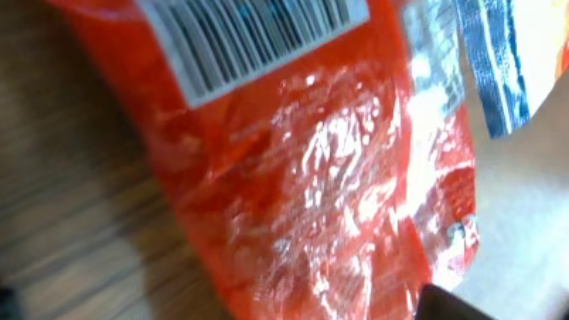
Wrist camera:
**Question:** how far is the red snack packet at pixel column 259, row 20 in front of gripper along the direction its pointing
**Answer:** 1.4 cm

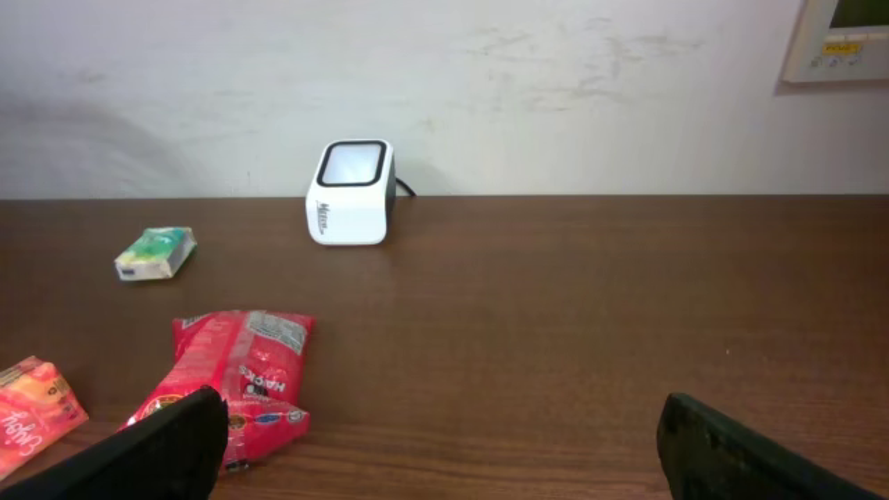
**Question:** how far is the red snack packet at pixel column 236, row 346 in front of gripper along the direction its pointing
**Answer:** 17.8 cm

